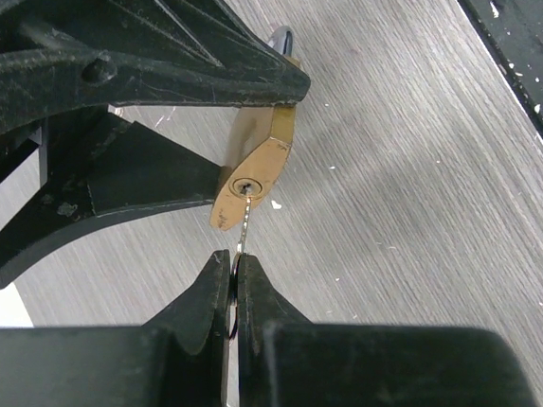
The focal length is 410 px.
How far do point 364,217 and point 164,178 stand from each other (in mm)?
186

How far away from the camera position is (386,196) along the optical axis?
1.047 feet

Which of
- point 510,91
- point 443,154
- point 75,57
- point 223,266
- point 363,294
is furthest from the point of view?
point 363,294

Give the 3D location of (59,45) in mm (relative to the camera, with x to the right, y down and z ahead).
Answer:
(-55, -41, 101)

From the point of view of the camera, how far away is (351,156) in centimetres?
32.7

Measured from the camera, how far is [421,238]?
313mm

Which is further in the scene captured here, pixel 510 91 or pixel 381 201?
pixel 381 201

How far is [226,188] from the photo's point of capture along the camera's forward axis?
167 mm

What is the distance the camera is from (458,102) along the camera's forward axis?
28.4cm

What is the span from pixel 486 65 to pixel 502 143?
51 millimetres

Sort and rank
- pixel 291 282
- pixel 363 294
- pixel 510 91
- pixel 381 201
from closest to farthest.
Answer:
1. pixel 510 91
2. pixel 381 201
3. pixel 363 294
4. pixel 291 282

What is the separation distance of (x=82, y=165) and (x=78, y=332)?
16.8 centimetres

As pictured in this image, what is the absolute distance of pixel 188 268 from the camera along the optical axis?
0.436 m

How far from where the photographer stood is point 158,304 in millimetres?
470

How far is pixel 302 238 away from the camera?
36.1 centimetres

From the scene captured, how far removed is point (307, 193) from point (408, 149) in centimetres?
8.8

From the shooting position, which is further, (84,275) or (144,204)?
(84,275)

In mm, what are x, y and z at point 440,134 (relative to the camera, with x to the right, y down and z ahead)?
(116, -47, 293)

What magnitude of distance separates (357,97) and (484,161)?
0.322ft

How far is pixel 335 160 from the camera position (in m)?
0.333

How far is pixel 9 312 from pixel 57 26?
0.675m

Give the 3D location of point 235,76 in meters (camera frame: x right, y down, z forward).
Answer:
(-0.012, -0.043, 0.138)

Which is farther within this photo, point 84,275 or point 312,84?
point 84,275
